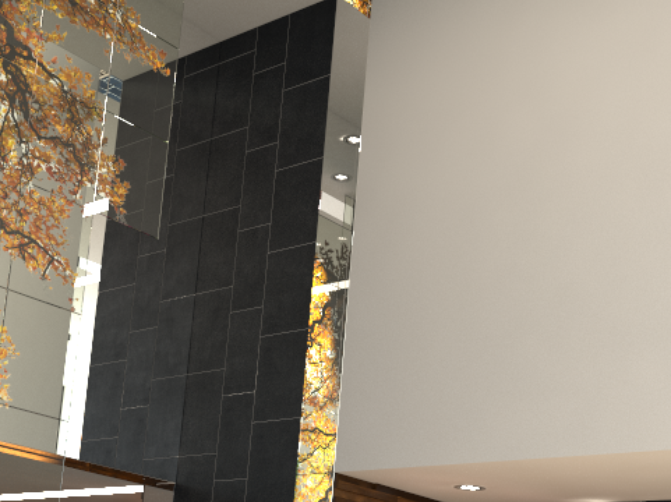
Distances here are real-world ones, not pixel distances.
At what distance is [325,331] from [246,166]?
1.50 metres

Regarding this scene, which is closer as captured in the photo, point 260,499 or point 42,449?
point 42,449

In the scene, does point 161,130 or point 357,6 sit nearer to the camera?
point 161,130

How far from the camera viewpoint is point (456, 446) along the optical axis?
640 centimetres

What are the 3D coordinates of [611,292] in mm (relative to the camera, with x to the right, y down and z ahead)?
(1384, 212, 6103)

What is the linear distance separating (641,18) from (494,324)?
1719 mm

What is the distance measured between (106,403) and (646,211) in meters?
3.43

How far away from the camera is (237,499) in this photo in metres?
7.33

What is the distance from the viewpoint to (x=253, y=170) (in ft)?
26.9

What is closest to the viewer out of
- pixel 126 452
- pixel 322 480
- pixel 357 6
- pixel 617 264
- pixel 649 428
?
pixel 649 428

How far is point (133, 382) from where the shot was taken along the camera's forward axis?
300 inches

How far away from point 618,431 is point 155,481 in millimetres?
3288

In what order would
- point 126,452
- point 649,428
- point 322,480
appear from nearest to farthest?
point 649,428 → point 322,480 → point 126,452

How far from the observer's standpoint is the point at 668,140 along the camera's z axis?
20.3 feet

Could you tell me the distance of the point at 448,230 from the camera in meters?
6.93

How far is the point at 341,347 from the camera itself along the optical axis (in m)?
7.18

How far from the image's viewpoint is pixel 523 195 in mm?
6663

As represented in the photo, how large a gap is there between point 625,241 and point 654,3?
1270 mm

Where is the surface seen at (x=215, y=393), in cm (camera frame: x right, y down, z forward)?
(-78, 92, 776)

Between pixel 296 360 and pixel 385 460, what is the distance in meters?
1.01

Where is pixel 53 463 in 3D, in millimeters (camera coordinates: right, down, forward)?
(-1413, 1056, 5939)

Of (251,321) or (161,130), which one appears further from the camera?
(251,321)

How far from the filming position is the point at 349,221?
7463 millimetres
